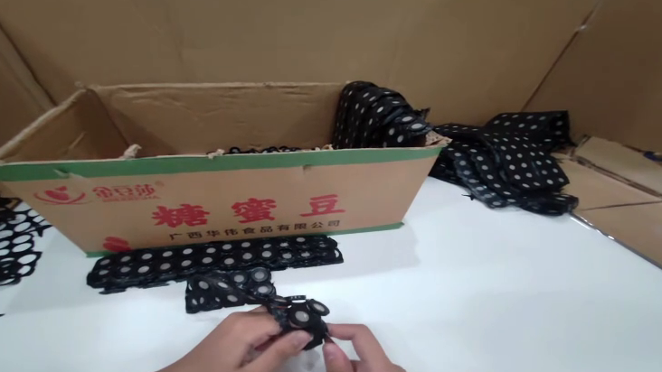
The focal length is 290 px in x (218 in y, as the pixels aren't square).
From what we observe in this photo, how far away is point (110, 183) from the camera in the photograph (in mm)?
236

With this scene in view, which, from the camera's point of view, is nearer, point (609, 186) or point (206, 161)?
point (206, 161)

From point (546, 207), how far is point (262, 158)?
43.1 centimetres

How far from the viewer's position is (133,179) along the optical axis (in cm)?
23.8

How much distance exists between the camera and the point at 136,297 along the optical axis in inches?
10.17

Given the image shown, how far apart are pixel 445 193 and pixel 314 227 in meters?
0.26

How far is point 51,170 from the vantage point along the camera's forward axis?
8.39 inches

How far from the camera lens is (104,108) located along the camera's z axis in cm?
42.6

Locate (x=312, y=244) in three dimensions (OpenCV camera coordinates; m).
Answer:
(-0.023, 0.096, 0.339)

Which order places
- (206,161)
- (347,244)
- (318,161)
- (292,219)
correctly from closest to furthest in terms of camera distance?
(206,161) < (318,161) < (292,219) < (347,244)

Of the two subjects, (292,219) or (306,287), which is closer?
(306,287)

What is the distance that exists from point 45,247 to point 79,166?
0.714 ft

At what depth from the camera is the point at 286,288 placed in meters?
0.29

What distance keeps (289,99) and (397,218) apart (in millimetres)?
309

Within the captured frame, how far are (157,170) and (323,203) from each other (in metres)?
0.17

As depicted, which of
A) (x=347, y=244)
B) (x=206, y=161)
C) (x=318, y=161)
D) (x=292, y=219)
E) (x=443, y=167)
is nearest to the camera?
(x=206, y=161)

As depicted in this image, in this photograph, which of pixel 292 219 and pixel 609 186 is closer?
pixel 292 219

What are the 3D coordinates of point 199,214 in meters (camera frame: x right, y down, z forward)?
(-0.140, 0.040, 0.286)

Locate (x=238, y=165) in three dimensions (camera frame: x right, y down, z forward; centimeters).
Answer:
(-8.3, -2.4, 25.3)

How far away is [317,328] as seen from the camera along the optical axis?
0.20m

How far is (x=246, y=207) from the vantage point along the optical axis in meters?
0.29

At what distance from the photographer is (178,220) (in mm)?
285

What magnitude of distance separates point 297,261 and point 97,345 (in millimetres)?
214
